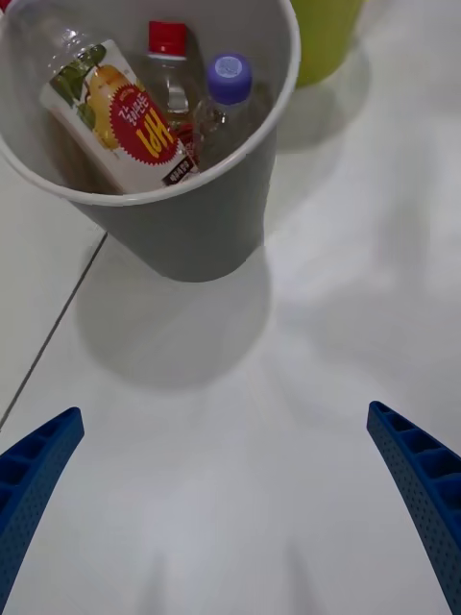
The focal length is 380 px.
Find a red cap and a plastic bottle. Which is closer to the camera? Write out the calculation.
Red cap: pixel (160, 36), depth ≈ 30.2 cm
Plastic bottle: pixel (82, 78), depth ≈ 24.7 cm
Comparison: 24.7 < 30.2
Answer: plastic bottle
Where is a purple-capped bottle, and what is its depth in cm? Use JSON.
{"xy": [226, 116], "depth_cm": 27.2}
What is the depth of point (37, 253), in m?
0.466
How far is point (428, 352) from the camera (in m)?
0.396
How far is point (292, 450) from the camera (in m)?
0.386
